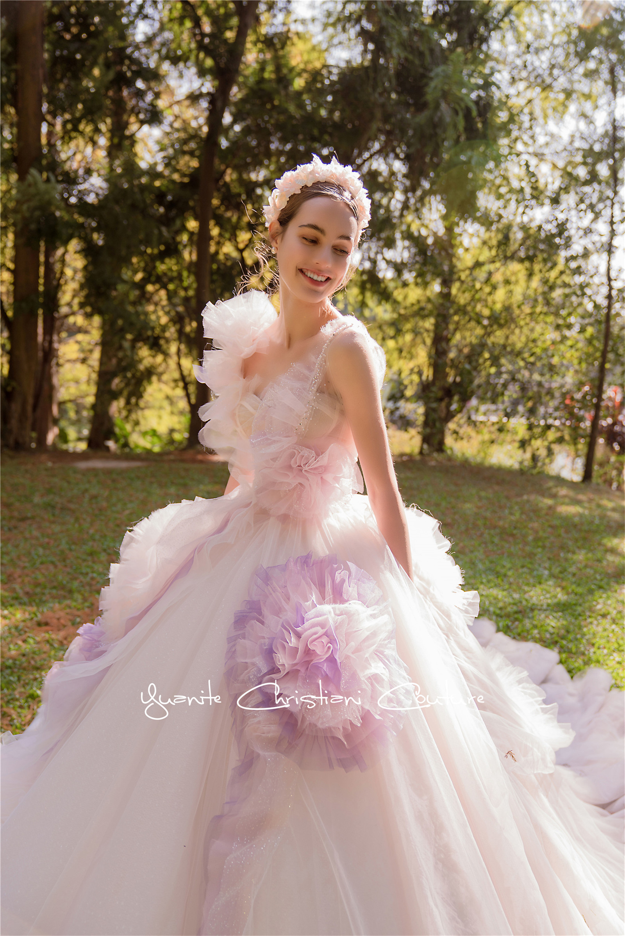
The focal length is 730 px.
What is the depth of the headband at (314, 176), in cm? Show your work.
Edges: (263, 206), (370, 206)
True size ≈ 20.0 cm
Size in pixels = 370 - 263 = 107 px
Depth = focal length * true size / size in pixels = 730 * 20.0 / 107 = 136.4 cm
